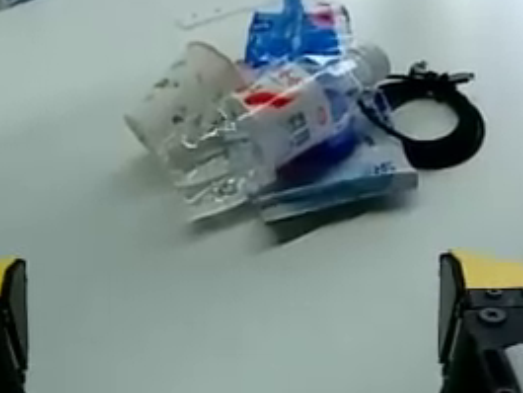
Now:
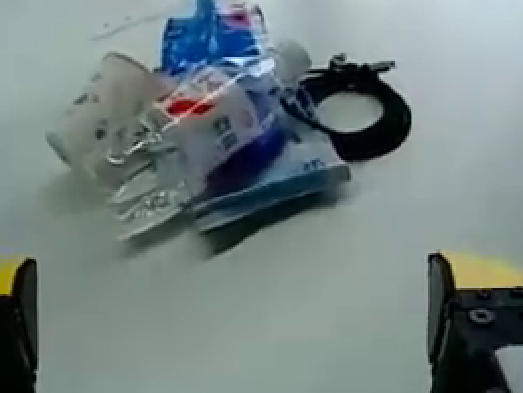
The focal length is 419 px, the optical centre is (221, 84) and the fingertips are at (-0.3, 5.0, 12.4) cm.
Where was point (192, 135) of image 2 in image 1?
[267, 127]
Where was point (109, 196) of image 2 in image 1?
[179, 179]
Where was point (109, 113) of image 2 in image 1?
[188, 100]
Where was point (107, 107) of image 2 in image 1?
[187, 94]
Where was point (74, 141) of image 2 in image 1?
[151, 124]
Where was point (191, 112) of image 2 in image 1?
[268, 105]
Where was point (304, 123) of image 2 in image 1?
[380, 127]
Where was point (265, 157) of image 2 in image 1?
[336, 155]
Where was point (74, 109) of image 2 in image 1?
[154, 93]
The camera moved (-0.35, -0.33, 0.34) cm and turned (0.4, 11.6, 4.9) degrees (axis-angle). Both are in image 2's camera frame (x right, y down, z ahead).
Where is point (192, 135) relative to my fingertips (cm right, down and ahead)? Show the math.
In image 1: (267, 127)
Lens distortion: small
Corrected for the turn = (267, 127) rotated by (-0.4, -11.6, -4.9) degrees = (186, 129)
Shift in x = 186 − 192 = -6 px, too small to triangulate
Estimated depth ≈ 25.6 cm
Right of the camera = (x − centre x) × depth ÷ focal length = (192 − 221) × 25.6 ÷ 419 = -1.8 cm
Down from the camera = (y − centre y) × depth ÷ focal length = (135 − 84) × 25.6 ÷ 419 = 3.1 cm
From the fingertips = (right, down, depth) − fingertips = (-1.8, 3.1, 25.6) − (-0.3, 5.0, 12.4) = (-1.5, -1.9, 13.2) cm
Between the fingers? no
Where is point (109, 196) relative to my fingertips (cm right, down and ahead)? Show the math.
In image 1: (179, 179)
Lens distortion: too large to triangulate
Estimated depth ≈ 26.2 cm
Right of the camera ≈ -7.4 cm
Down from the camera ≈ 7.4 cm
From the fingertips = (right, down, depth) − fingertips = (-7.4, 7.4, 26.2) − (-0.3, 5.0, 12.4) = (-7.1, 2.4, 13.8) cm
Between the fingers? no
